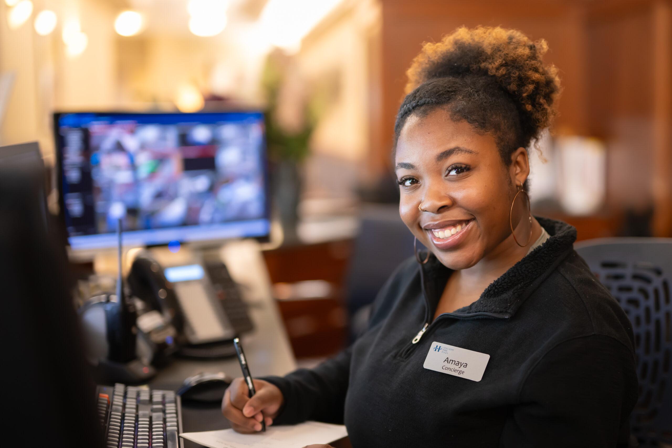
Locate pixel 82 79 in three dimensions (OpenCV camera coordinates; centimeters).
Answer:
(-188, -107, 422)

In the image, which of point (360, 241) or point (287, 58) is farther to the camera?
point (287, 58)

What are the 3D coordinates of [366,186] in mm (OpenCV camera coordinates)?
(180, -223, 3357)

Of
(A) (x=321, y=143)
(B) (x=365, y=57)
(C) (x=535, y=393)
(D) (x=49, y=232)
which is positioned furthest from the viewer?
(A) (x=321, y=143)

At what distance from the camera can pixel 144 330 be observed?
4.22ft

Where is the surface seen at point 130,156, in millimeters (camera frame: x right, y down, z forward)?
(-570, -186, 1581)

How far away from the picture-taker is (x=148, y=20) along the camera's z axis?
5.47 m

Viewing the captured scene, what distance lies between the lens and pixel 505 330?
34.1 inches

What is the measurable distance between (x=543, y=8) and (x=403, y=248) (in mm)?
2501

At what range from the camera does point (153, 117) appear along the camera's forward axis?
5.29ft

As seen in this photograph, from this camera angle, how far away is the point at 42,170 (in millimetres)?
462

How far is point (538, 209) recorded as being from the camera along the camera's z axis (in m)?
3.62

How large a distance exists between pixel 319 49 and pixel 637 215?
10.7ft

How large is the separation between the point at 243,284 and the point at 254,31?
429 cm

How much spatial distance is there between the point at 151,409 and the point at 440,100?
2.46ft

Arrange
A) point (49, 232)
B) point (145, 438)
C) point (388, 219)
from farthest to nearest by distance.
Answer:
point (388, 219), point (145, 438), point (49, 232)

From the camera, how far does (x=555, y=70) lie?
104cm

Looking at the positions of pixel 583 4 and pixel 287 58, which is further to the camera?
pixel 583 4

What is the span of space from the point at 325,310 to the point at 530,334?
2.48m

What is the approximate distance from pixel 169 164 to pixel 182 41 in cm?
432

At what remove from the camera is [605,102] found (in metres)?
3.96

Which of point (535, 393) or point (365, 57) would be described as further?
point (365, 57)

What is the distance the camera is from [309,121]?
305cm
